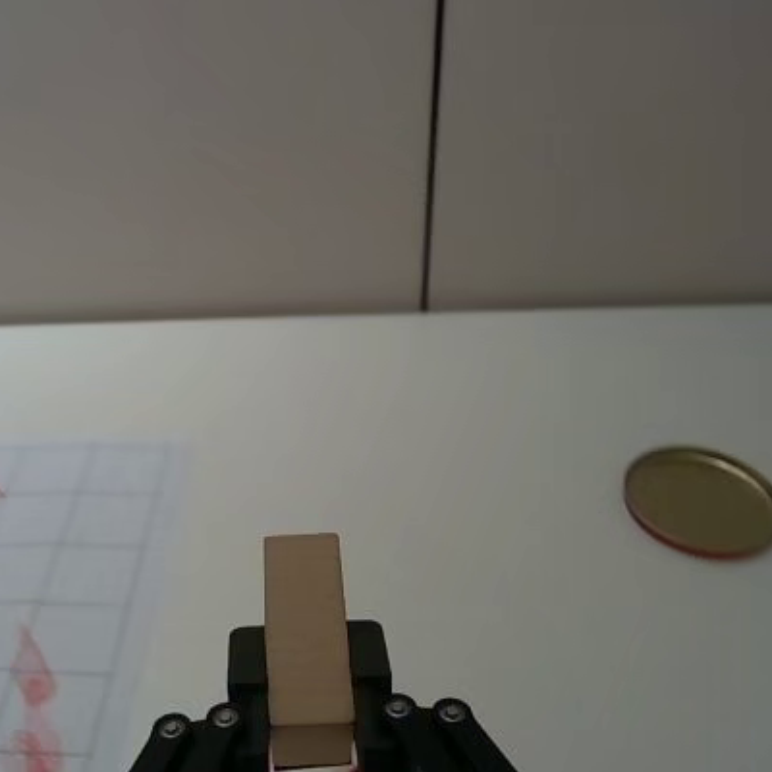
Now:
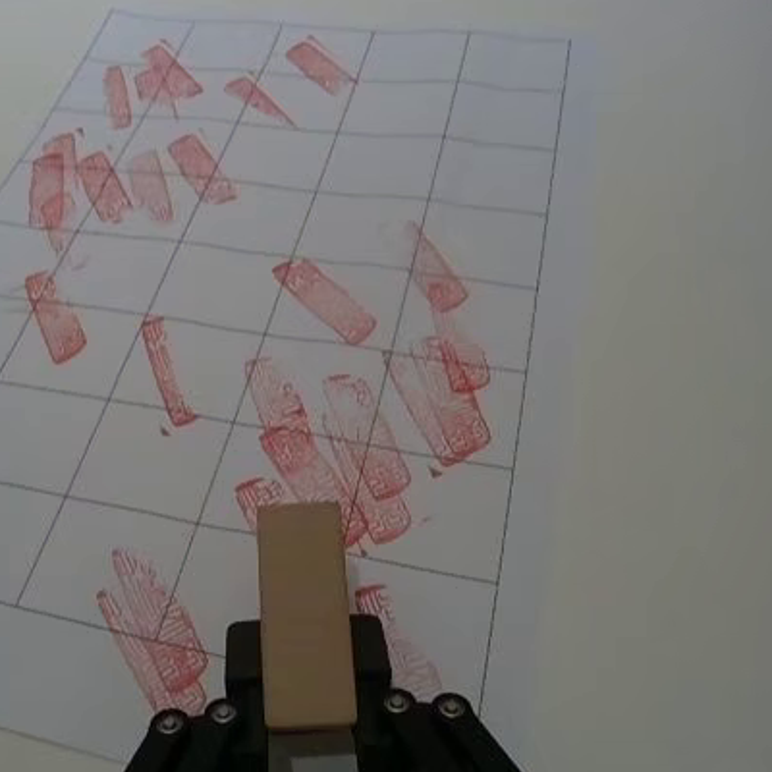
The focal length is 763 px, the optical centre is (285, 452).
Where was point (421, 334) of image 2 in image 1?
[13, 730]
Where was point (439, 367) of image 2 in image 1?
[22, 760]
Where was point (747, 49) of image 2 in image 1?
[291, 445]
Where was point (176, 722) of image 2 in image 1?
on the gripper
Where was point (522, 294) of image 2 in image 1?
[98, 681]
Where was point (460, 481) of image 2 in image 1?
out of view
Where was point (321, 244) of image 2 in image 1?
out of view
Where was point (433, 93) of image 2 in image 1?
[58, 503]
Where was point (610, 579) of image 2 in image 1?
out of view
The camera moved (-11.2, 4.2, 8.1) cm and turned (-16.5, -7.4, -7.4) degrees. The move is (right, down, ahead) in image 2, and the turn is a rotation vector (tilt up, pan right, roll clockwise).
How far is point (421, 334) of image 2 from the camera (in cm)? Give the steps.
Same point in image 1: (13, 730)
Lens distortion: small
Without the rotation = (13, 730) rotated by (16.5, 7.4, 7.4) degrees = (114, 466)
Shift in x = 114 - 421 = -307 px
Pixels from centre = 114 - 285 = -171 px
Depth = (focal length * move right - pixels from centre * move ahead) / shift = (763 * (-11.2) - (-171) * 8.1) / (-307) = (-8545.6 - (-1385.1)) / (-307) = -7160.5 / (-307) = 23.3 cm
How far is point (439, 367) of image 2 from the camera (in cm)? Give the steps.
Same point in image 1: (22, 760)
Lens distortion: small
Without the rotation = (22, 760) rotated by (16.5, 7.4, 7.4) degrees = (121, 493)
Shift in x = 121 - 439 = -318 px
Pixels from centre = 121 - 285 = -164 px
Depth = (focal length * move right - pixels from centre * move ahead) / shift = (763 * (-11.2) - (-164) * 8.1) / (-318) = (-8545.6 - (-1328.4)) / (-318) = -7217.2 / (-318) = 22.7 cm
